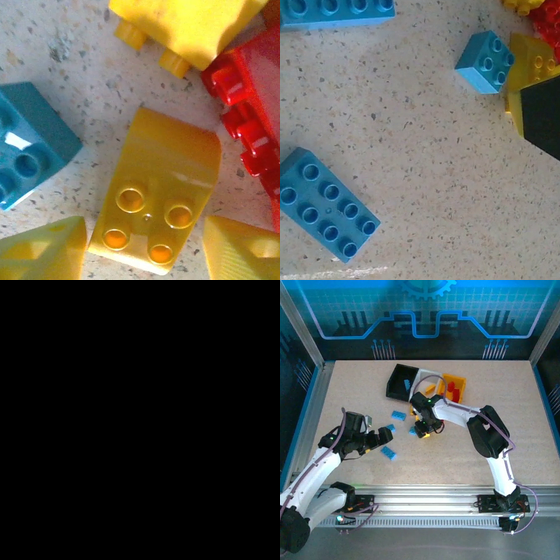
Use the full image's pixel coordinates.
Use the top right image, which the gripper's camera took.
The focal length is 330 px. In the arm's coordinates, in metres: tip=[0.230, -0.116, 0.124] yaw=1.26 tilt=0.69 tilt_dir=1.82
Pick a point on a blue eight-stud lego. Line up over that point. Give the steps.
Blue eight-stud lego: pixel (319, 205)
Spot straight below the gripper: (310, 204)
Offset right in the picture: about 0.006 m
Offset up in the picture: about -0.001 m
Picture right, in the arm's axes = (cos(yaw), sin(yaw)) = (cos(1.26), sin(1.26)) = (0.306, 0.952)
Picture up, in the arm's axes = (-sin(yaw), cos(yaw)) = (-0.952, 0.306)
Move = offset right * picture right + offset up * picture up = 0.006 * (0.306, 0.952) + (-0.001) * (-0.952, 0.306) = (0.003, 0.005) m
Target = tip + move = (0.230, -0.116) + (0.003, 0.005) = (0.233, -0.111) m
Length of the move = sqrt(0.003^2 + 0.005^2) = 0.006 m
Lined up to begin with (within 0.02 m)? 0.006 < 0.02, so yes
